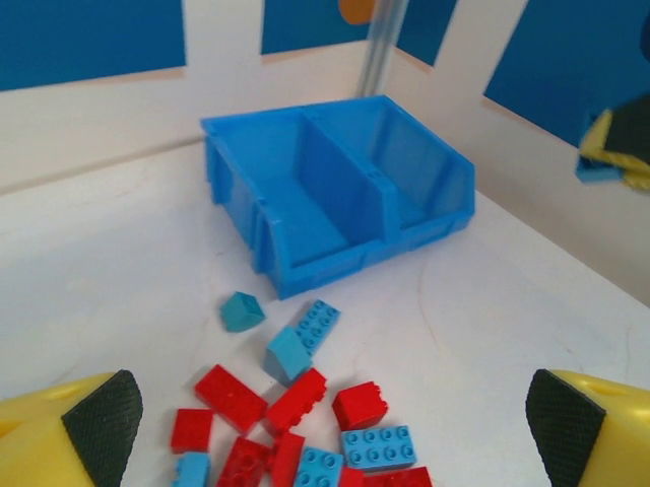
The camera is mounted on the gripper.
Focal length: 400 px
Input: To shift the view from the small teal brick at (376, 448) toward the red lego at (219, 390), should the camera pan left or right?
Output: Left
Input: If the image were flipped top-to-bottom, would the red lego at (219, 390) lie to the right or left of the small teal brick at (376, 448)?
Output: Left
